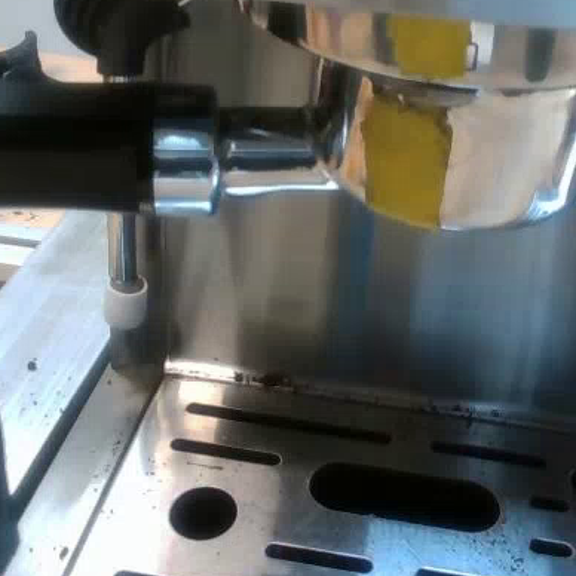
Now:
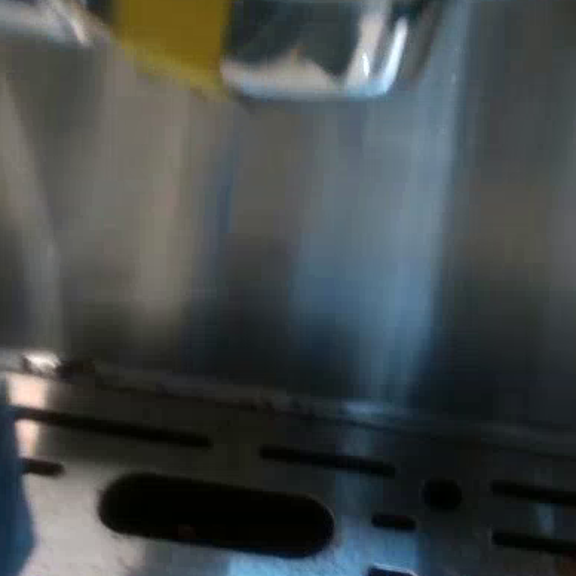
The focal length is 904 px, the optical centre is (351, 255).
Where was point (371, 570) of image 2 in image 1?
[533, 541]
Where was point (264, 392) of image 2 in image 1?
[430, 399]
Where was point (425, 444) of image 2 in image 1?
[569, 441]
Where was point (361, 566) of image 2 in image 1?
[525, 538]
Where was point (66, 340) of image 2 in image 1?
[267, 358]
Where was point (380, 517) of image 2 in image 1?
[538, 500]
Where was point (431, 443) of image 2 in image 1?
[574, 440]
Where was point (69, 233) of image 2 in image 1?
[276, 271]
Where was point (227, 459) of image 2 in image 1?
[406, 452]
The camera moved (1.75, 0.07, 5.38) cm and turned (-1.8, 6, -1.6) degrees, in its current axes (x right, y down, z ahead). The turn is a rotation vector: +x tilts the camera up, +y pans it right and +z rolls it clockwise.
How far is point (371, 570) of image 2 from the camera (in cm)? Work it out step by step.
Same point in image 1: (533, 541)
Lens distortion: small
Corrected for the turn = (533, 541) rotated by (1.8, -6, 1.6) degrees = (428, 510)
Shift in y = 510 − 570 = -60 px
Pixels from centre = 510 − 255 = 255 px
Depth = (focal length × move down − pixels from centre × move ahead) ÷ shift = (904 × 0.07 − 255 × 5.38) ÷ (-60) = (63.28 − 1371.9) ÷ (-60) = -1308.62 ÷ (-60) = 21.8 cm
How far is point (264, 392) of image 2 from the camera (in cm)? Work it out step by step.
Same point in image 1: (430, 399)
Lens distortion: small
Corrected for the turn = (430, 399) rotated by (1.8, -6, 1.6) degrees = (331, 370)
Shift in x = 331 − 264 = 67 px
Pixels from centre = 331 − 351 = -20 px
Depth = (focal length × move right − pixels from centre × move ahead) ÷ shift = (904 × 1.75 − (-20) × 5.38) ÷ 67 = (1582 − (-107.6)) ÷ 67 = 1689.6 ÷ 67 = 25.2 cm
